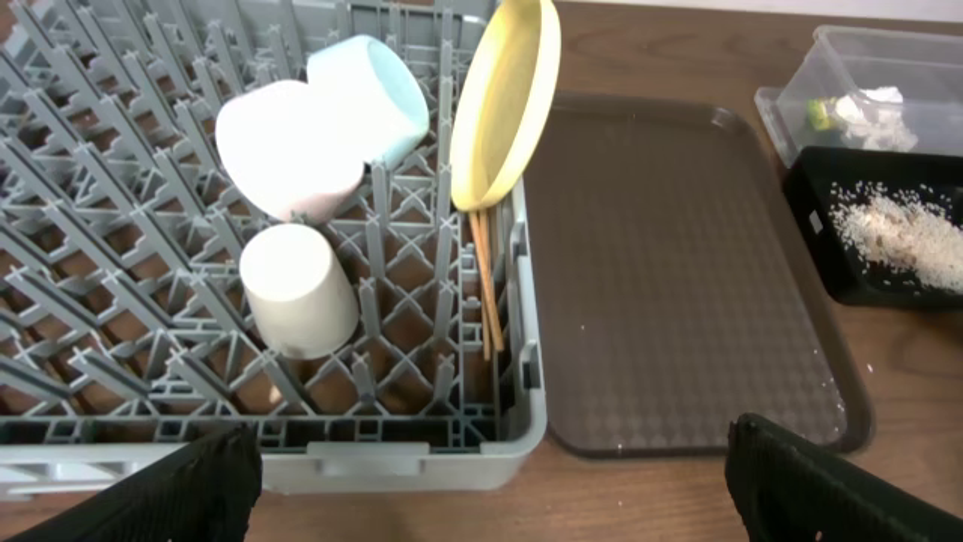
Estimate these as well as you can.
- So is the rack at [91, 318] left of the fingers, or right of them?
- left
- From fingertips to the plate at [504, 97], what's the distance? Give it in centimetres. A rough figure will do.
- 39 cm
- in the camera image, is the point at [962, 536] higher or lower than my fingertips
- lower
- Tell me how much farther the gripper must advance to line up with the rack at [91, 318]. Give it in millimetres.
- 240 mm
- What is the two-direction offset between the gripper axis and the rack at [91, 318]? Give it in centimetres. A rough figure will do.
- left 30 cm and down 12 cm
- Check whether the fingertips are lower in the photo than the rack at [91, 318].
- yes
